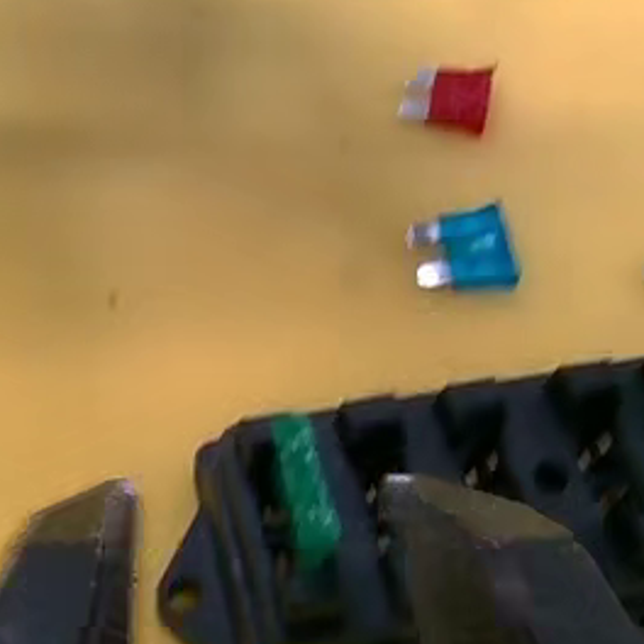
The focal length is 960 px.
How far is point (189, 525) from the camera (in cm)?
16.7
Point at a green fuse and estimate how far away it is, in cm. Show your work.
Position in the image: (303, 491)
Endpoints: (286, 416), (323, 560)
Size in pixels = √((323 − 286)² + (560 − 416)²) = 149 px
Actual size ≈ 2.1 cm
Depth = focal length × actual size ÷ size in pixels = 960 × 2.1 ÷ 149 = 13.5 cm
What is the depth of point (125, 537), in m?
0.08
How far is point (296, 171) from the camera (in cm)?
21.1
